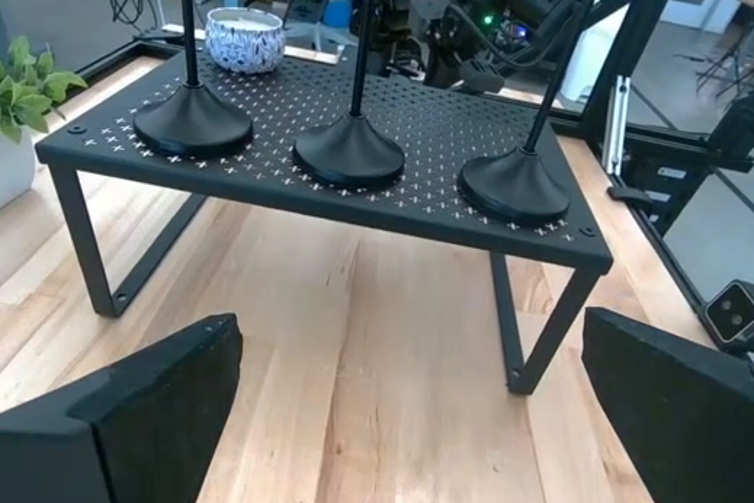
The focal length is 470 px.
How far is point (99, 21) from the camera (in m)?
2.984
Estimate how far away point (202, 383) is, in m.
0.085
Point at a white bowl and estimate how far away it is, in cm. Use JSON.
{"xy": [244, 41], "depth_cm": 35.5}
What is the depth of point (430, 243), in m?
0.474
